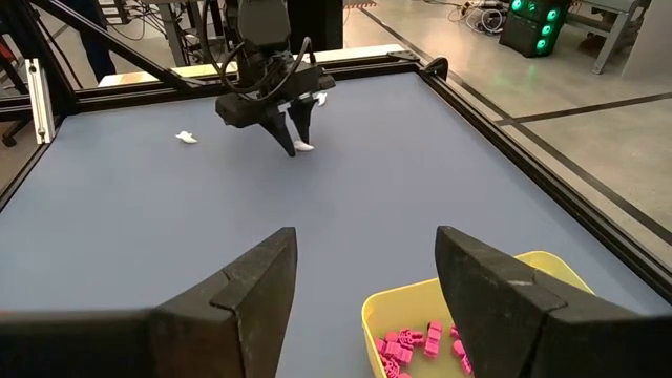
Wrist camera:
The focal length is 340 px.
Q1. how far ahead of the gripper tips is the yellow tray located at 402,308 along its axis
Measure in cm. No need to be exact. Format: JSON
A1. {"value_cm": 14}

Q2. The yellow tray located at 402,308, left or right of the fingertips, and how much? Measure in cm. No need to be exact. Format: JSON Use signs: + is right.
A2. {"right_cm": 5}

